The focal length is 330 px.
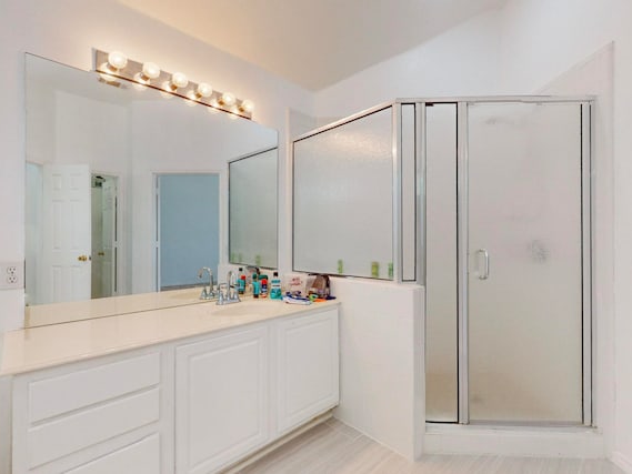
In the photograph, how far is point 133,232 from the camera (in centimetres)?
188

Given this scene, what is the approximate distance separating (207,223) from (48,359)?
125 cm

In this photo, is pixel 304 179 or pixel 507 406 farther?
pixel 304 179

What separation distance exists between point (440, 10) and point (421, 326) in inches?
87.9

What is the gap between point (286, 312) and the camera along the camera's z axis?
193 cm

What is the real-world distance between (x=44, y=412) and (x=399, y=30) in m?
2.99

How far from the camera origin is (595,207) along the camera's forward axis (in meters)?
1.95

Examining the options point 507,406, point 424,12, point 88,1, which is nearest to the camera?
point 88,1

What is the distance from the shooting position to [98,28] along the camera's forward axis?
171 centimetres

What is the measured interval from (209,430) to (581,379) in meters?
2.07

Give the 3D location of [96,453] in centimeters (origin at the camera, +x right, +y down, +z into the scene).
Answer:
(-81, 80, 118)

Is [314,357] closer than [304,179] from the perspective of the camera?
Yes

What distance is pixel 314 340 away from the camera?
6.83ft

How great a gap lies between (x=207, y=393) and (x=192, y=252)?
95 centimetres

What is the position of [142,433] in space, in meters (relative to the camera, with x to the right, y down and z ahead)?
(-0.70, 0.79, 1.30)

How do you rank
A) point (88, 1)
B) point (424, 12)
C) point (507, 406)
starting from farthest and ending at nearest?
1. point (424, 12)
2. point (507, 406)
3. point (88, 1)

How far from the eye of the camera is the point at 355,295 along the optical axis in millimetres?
2198

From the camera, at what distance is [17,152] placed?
1.44 meters

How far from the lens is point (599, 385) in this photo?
1.93 metres

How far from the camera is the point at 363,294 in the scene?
2155mm

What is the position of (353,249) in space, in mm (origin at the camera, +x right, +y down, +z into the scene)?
(263, 87, 2374)

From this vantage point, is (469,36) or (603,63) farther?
(469,36)

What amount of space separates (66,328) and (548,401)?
8.66ft
